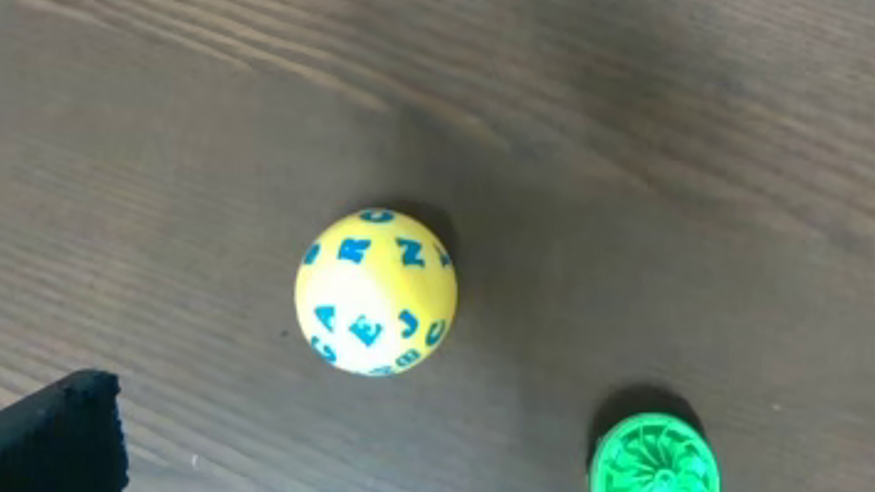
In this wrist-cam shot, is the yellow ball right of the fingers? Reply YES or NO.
NO
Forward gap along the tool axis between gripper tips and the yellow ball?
Roughly 0.179 meters ahead of the tips.
